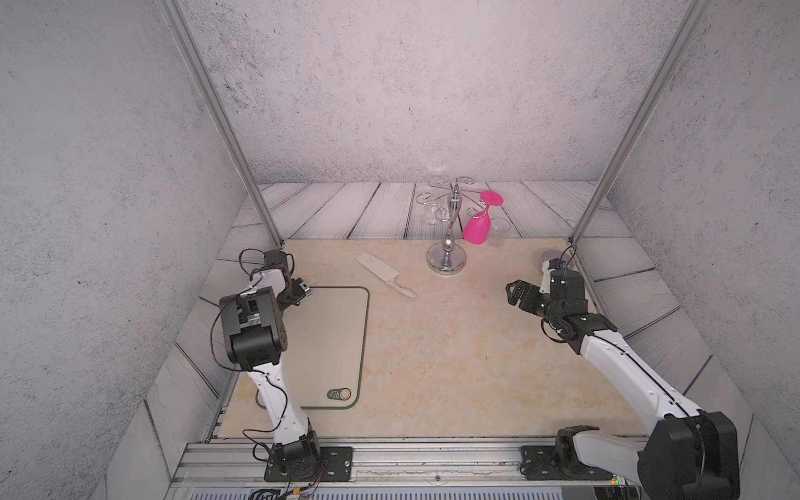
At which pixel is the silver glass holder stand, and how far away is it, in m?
(447, 258), 1.165 m
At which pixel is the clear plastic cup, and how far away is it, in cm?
(499, 226), 122.1 cm
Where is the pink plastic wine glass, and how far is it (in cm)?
(476, 230), 105.1 cm
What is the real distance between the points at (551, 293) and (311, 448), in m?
0.605
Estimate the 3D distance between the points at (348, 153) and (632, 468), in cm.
100.2
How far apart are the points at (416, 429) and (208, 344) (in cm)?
53.4
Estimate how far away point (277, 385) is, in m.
0.595
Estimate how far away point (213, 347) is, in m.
0.529
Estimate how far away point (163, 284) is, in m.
0.695
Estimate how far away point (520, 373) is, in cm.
90.3
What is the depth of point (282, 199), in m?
1.132
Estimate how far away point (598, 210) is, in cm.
112.4
